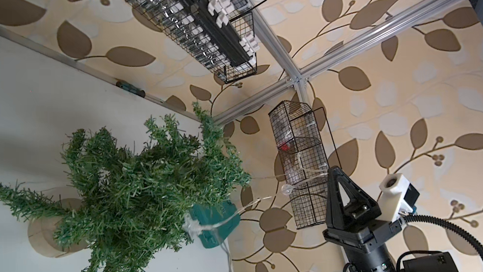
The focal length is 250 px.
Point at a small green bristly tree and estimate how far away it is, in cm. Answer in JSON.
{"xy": [139, 192], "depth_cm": 33.3}
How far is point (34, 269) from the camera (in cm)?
42.8
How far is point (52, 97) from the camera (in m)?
0.535
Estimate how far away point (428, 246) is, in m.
0.690
